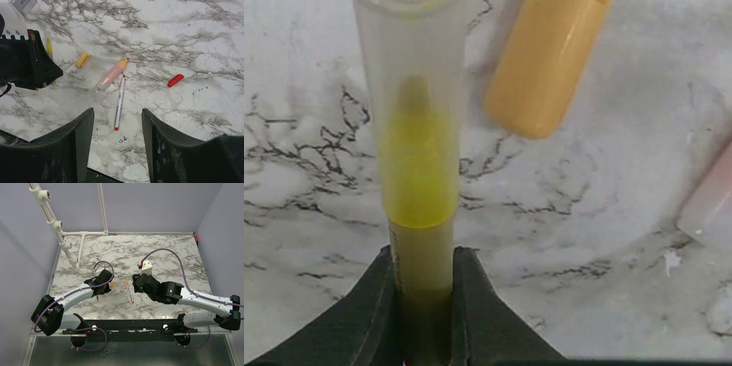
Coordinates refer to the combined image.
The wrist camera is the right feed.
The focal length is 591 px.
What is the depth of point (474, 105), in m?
0.175
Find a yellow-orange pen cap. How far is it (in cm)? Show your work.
Location: (546, 57)
Edge pixels: (507, 40), (584, 71)
Size in pixels = √((584 - 507)² + (71 - 40)²) = 83 px
True size ≈ 2.3 cm
Depth = focal length × true size / size in pixels = 591 × 2.3 / 83 = 16.4 cm
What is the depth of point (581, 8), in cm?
15.3
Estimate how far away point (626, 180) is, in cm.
19.3
